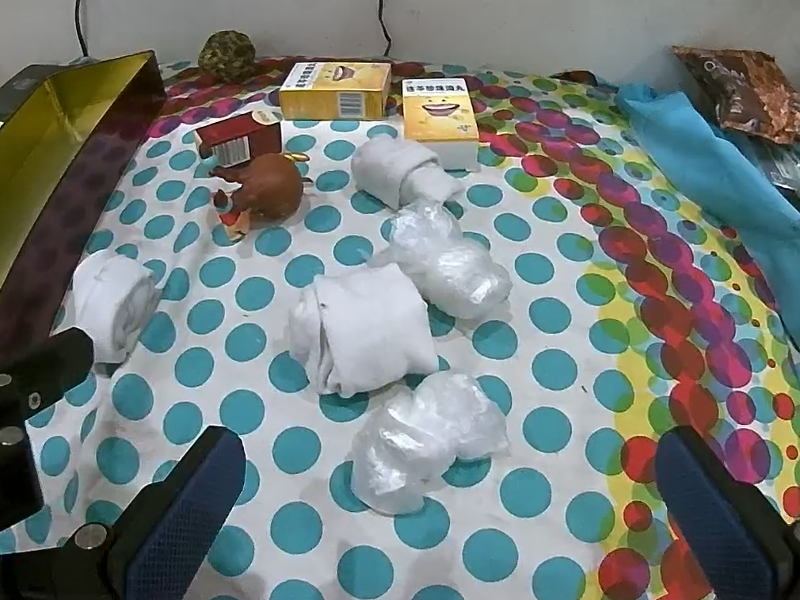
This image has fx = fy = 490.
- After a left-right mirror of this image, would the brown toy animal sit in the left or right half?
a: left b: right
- b
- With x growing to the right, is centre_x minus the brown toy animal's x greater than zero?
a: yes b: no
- a
